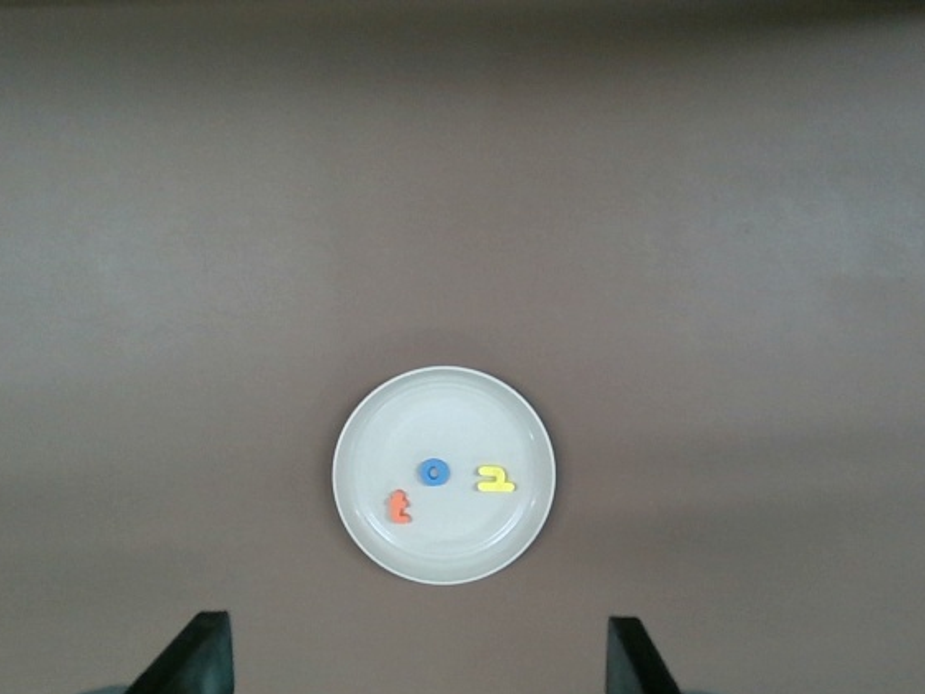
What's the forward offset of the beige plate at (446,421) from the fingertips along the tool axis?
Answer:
42cm
